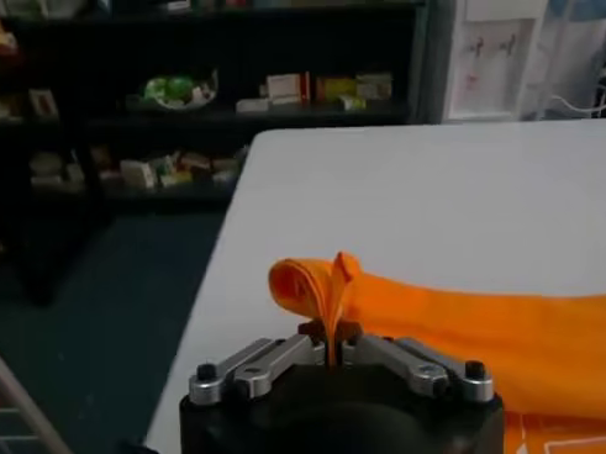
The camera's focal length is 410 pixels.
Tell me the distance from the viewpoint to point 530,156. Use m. The depth is 0.493 m.
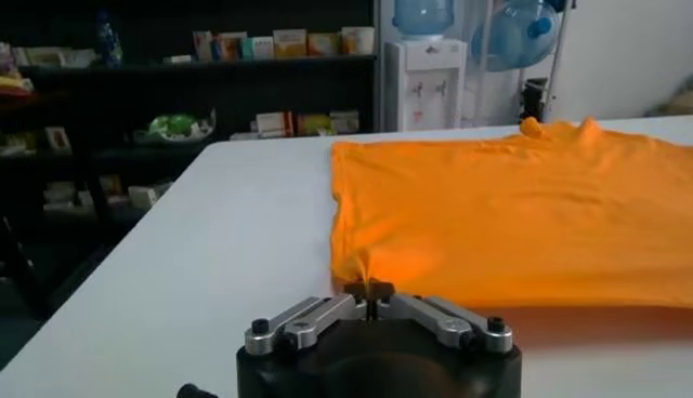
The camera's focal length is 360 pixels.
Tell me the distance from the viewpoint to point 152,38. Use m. The depth is 1.708 m.
